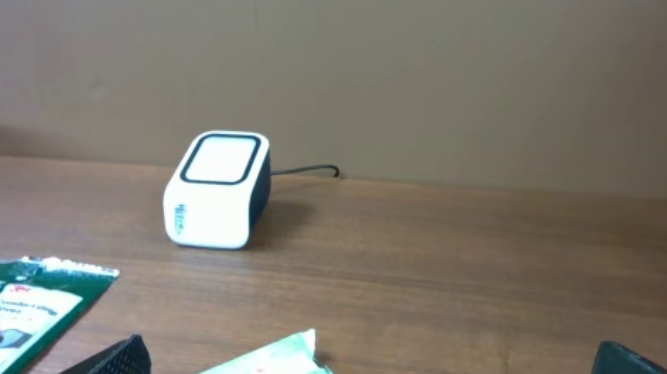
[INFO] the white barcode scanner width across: 4 inches
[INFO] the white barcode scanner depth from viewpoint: 18 inches
